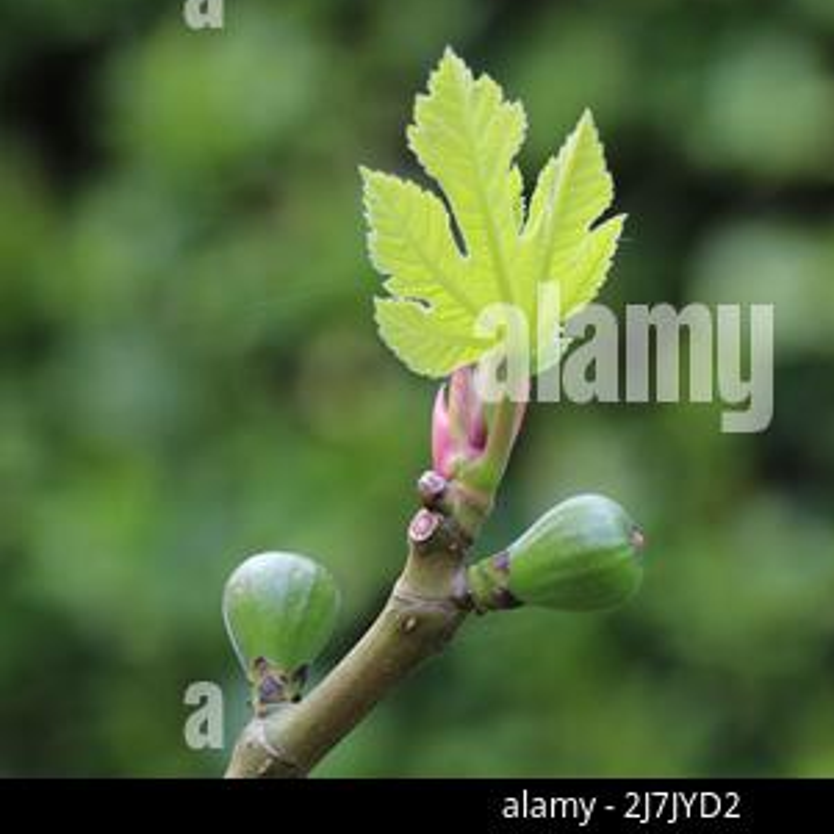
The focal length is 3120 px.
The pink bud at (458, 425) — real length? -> Approximately 0.7 inches.
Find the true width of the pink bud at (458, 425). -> Approximately 0.3 inches.
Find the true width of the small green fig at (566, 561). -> Approximately 0.6 inches.
